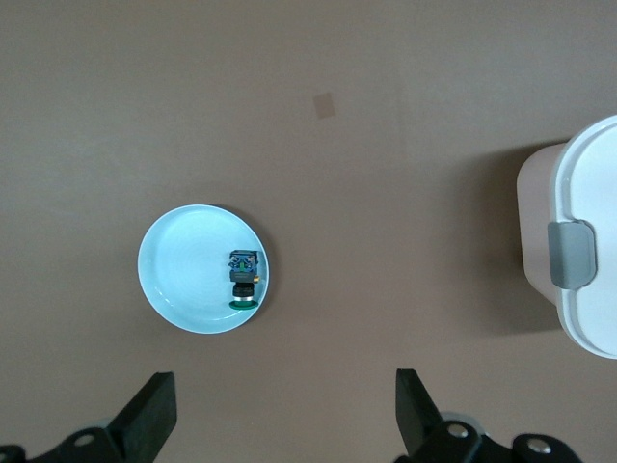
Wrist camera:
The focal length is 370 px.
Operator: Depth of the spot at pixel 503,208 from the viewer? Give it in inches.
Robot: 19.4in.
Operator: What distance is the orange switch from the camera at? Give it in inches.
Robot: The camera can't see the orange switch from here.
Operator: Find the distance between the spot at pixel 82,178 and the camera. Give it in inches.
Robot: 20.4in.
